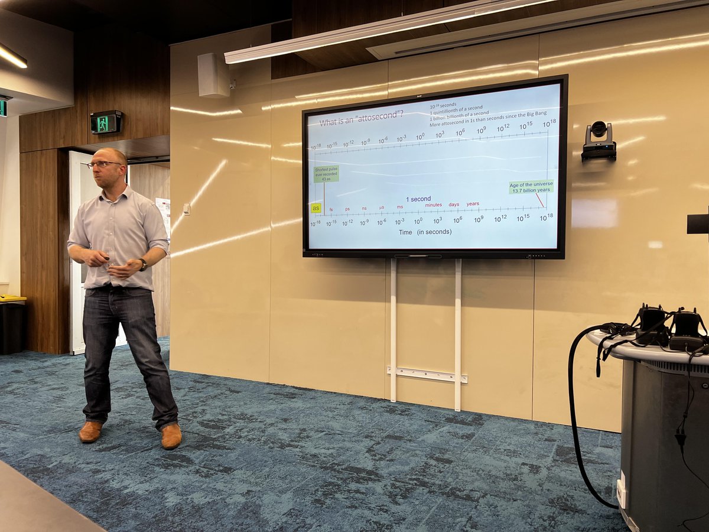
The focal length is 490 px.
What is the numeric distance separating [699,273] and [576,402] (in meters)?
1.02

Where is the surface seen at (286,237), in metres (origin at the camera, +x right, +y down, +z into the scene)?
(-0.55, -0.22, 3.95)

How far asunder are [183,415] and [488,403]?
201 centimetres

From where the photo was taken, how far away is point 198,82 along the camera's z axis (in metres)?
4.27

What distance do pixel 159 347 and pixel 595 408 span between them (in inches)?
102

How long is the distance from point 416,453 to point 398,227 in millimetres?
1451

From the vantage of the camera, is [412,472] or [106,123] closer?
[412,472]

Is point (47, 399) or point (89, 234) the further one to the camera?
point (47, 399)

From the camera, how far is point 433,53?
340 cm

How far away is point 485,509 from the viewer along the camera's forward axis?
6.62 feet

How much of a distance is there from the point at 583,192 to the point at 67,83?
4932mm

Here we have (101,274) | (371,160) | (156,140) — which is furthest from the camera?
(156,140)

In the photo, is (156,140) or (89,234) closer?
(89,234)

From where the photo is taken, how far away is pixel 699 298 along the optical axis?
9.05 ft

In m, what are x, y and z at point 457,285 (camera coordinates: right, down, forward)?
(0.69, 0.13, 3.31)

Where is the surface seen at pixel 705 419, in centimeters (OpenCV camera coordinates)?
(109, 48, 154)

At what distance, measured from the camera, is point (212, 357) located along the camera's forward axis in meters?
4.34

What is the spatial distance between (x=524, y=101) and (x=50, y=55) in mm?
4527

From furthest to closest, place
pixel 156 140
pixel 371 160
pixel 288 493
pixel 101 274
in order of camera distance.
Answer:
pixel 156 140
pixel 371 160
pixel 101 274
pixel 288 493

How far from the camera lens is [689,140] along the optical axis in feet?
9.06

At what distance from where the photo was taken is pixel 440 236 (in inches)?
127

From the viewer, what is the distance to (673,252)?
2809 millimetres

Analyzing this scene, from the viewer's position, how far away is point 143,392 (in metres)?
3.76
